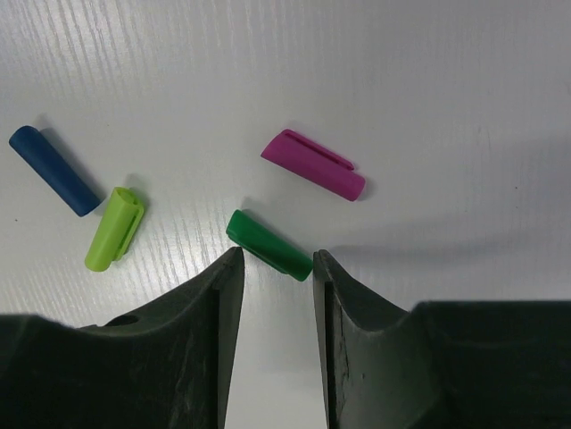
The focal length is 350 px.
### Sweeping your gaze from the left side of the picture, which of the dark green cap @ column 268, row 244 or the blue cap @ column 53, row 170 would you notice later?
The dark green cap

### To push the light green cap @ column 114, row 228 out of the shot without it ever being centred, should the camera turn right or left?
Right

### To line the dark green cap @ column 268, row 244 up vertically with the blue cap @ column 53, row 170 in the picture, must the dark green cap @ column 268, row 244 slide to the left?
Yes

### Reading the picture as a north-up map, is the dark green cap @ column 268, row 244 further south than the magenta cap @ column 312, row 165?
Yes

### If x increases rightward in the image, is the image x of the light green cap @ column 114, row 228 minus the image x of the magenta cap @ column 312, row 165 positive or negative?
Negative

